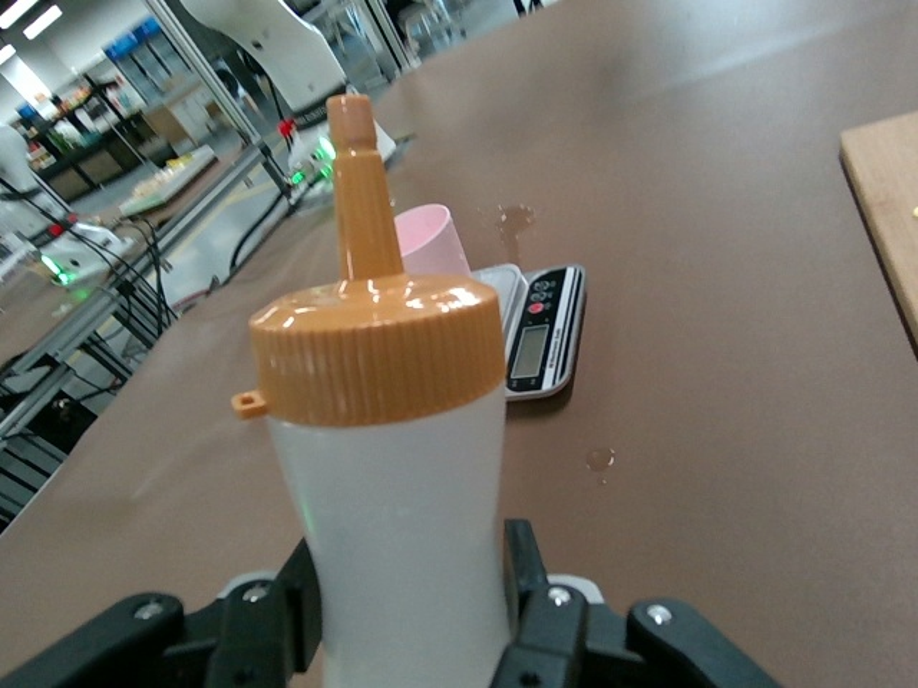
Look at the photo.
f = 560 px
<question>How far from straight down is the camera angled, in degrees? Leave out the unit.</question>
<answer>55</answer>
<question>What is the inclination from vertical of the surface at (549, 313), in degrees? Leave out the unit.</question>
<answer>88</answer>
